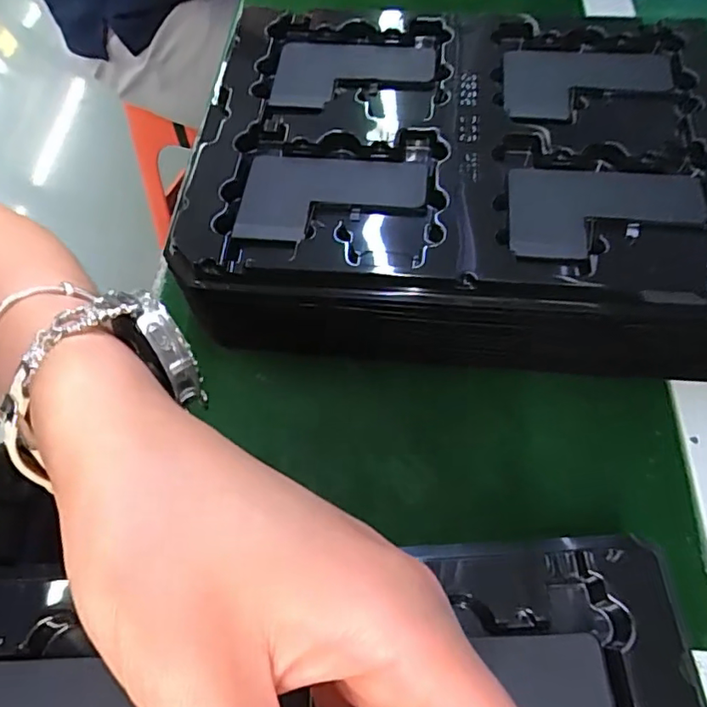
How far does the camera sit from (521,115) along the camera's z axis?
32.0 centimetres

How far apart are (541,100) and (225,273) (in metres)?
0.203

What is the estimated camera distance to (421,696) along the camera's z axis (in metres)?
0.111

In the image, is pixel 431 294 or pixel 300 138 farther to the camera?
pixel 300 138

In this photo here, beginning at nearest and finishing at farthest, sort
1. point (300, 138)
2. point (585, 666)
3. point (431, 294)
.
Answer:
point (585, 666), point (431, 294), point (300, 138)

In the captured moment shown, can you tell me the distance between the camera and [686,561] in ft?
0.862

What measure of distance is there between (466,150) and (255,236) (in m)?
0.120

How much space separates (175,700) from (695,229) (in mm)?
293

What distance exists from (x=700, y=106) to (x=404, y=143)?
0.526 ft

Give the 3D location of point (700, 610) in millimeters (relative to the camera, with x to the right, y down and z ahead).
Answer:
(154, 114, 253)

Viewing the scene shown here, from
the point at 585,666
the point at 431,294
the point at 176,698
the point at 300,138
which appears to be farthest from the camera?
the point at 300,138

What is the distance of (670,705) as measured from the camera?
0.621ft

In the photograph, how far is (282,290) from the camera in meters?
0.275

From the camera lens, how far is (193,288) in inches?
11.03

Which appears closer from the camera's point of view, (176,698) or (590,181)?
(176,698)

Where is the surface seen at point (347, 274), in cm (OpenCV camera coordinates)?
(-0.3, -3.7, 26.8)

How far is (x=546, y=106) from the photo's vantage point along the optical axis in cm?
31.9

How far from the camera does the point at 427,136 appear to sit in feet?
1.019

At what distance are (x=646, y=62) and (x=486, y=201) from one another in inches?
6.24

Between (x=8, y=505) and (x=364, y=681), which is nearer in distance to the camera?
(x=364, y=681)

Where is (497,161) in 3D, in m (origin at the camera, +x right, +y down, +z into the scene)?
(0.076, -0.102, 0.302)

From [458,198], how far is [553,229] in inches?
1.92

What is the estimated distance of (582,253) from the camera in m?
0.273
